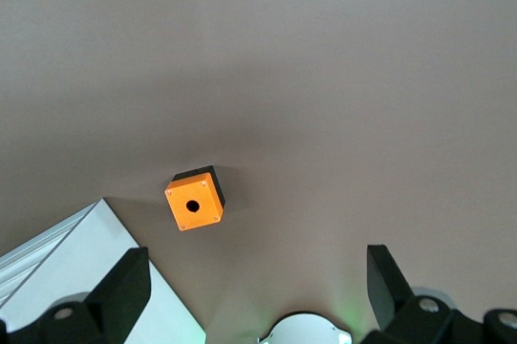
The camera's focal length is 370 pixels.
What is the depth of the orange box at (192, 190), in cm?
62.3
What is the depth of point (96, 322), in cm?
11.0
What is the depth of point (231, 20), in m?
0.585
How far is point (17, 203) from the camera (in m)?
0.666
